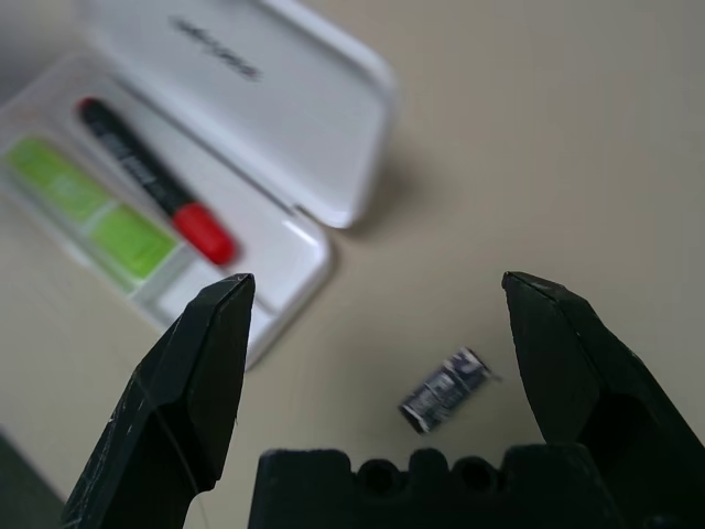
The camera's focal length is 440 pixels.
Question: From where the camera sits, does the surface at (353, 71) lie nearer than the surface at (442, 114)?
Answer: Yes.

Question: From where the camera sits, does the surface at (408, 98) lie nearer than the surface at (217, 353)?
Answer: No.

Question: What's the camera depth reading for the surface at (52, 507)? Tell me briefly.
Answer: 0.193 m.

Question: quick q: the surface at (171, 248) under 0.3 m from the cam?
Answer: Yes.

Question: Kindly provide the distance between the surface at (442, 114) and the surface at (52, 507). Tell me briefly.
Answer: Roughly 0.280 m in a straight line.

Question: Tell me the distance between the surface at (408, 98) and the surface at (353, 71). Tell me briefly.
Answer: About 0.108 m apart.

